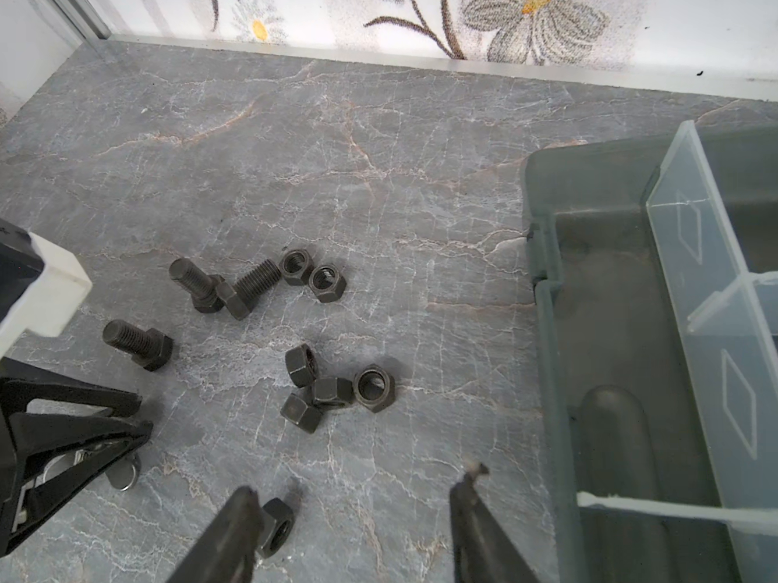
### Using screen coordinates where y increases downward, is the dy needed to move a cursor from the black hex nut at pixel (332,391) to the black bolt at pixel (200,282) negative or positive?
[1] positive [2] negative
2

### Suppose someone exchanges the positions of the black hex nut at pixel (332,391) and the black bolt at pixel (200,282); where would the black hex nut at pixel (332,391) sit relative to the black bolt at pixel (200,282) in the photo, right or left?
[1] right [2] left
2

